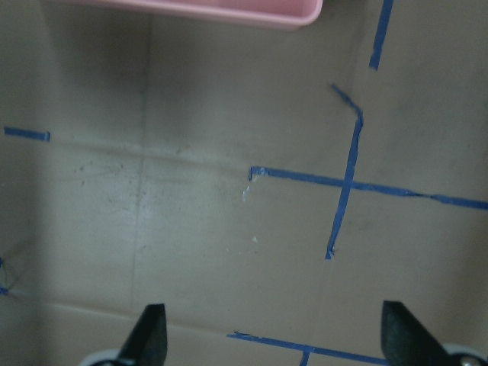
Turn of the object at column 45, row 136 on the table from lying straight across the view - 7 deg
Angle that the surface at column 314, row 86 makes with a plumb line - 90 deg
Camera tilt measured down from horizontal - 74 deg
